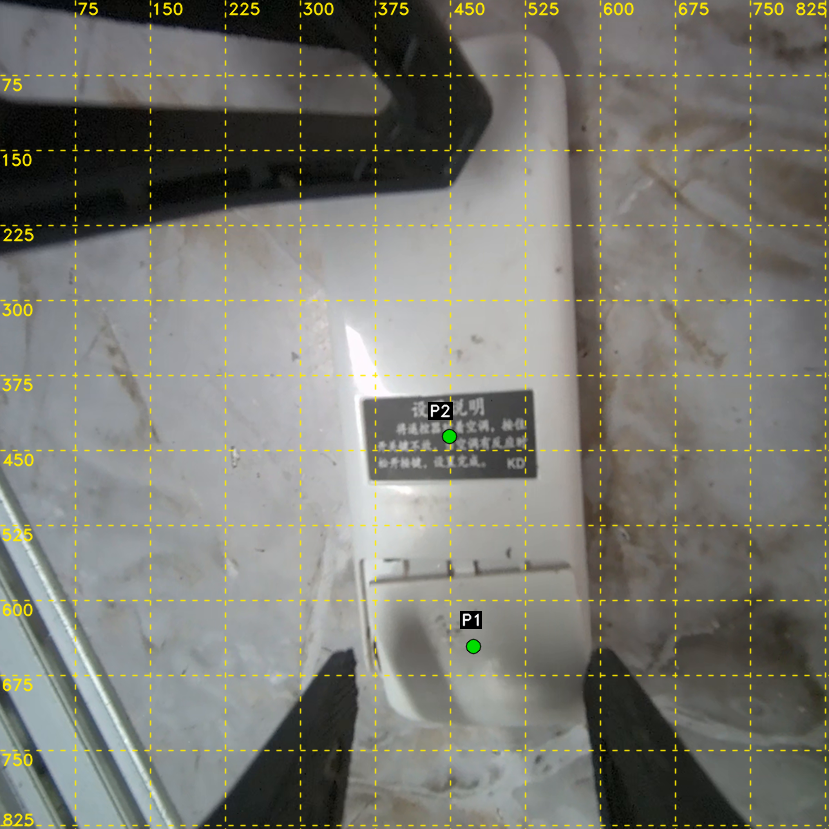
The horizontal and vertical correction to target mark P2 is 0.1 in to the left and 1.5 in up.
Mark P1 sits 0.3 in from the gripper's fingertips.
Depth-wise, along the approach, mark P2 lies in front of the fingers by 0.9 in.
